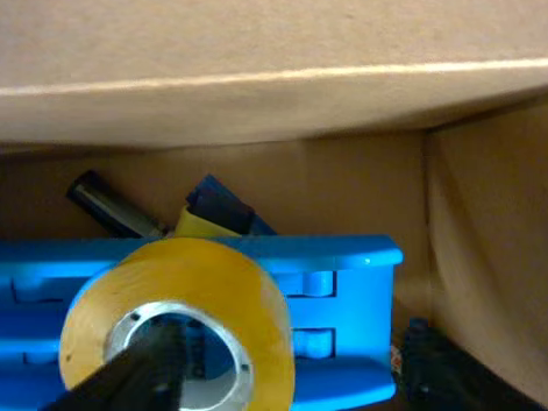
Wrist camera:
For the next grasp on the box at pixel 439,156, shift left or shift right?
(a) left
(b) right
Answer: (b)
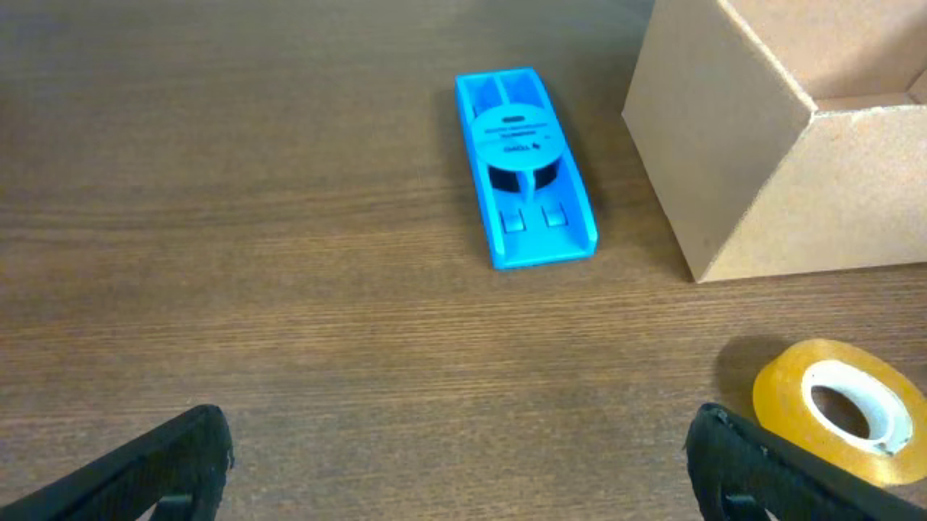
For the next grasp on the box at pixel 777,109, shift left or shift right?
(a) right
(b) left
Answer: (a)
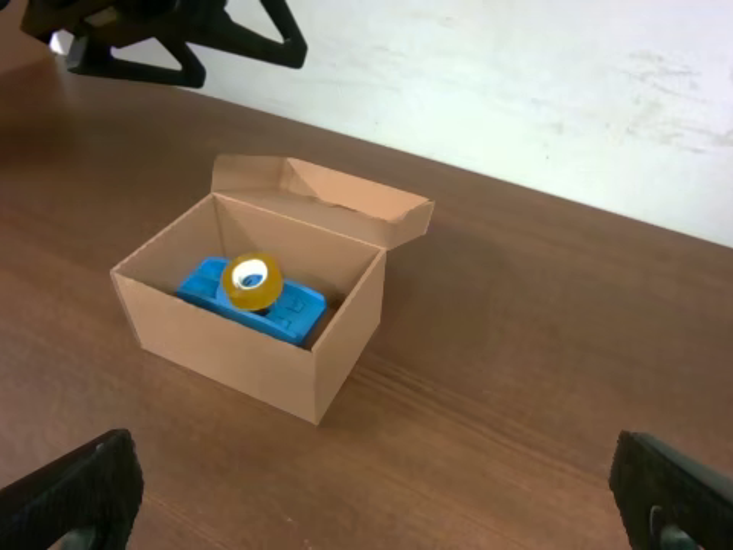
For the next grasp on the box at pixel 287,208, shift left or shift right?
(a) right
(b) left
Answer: (b)
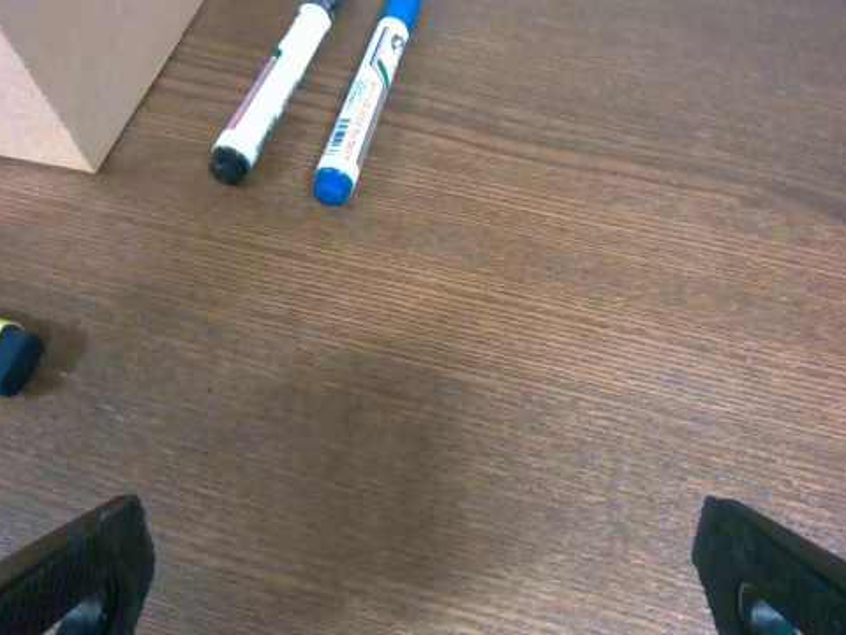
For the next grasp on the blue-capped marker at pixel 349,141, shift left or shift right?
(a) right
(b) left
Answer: (b)
